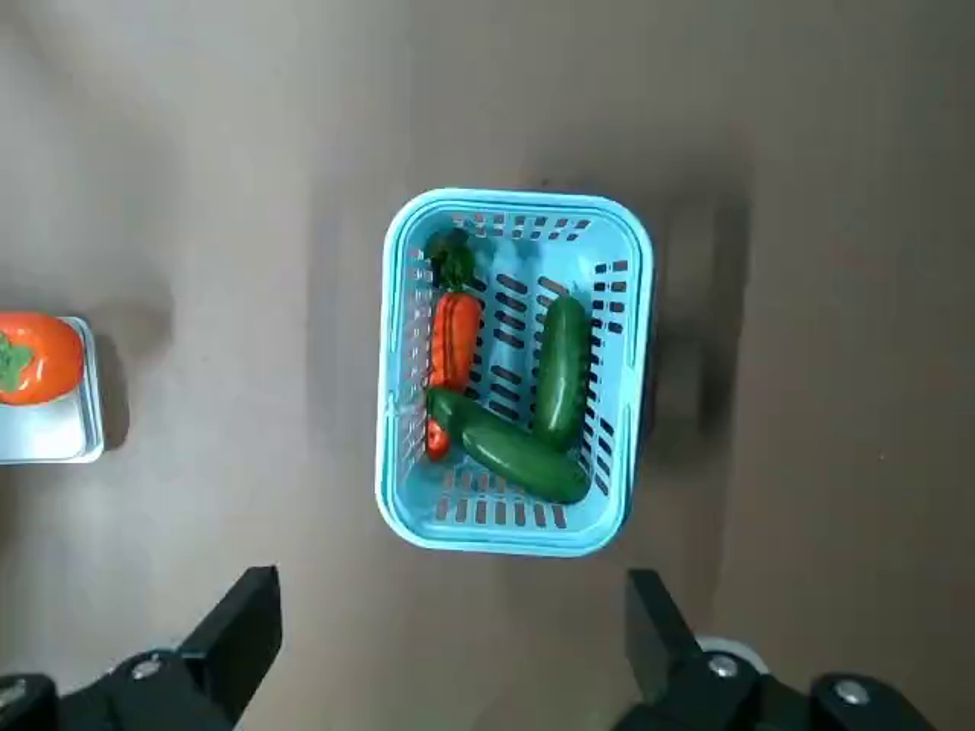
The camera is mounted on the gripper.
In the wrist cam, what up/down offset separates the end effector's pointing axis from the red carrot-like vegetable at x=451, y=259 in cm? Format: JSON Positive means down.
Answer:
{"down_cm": -10.9}
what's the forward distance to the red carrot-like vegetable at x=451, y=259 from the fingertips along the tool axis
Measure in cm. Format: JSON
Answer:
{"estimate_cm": 41.2}
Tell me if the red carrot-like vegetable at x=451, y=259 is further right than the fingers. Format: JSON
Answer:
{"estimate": false}
